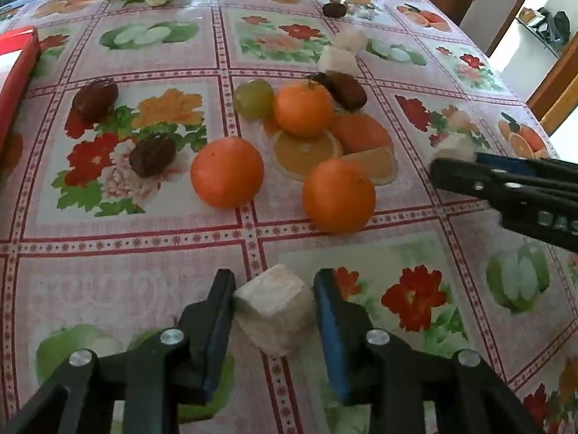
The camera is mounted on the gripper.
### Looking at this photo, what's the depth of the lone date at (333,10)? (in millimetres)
Approx. 293 mm.

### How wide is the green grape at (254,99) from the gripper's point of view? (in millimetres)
Approx. 24 mm.

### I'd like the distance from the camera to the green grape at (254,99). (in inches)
Approx. 6.8 in.

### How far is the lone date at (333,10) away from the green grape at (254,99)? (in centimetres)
Approx. 20.7 cm.

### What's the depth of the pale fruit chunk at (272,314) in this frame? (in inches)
Approx. 3.8 in.

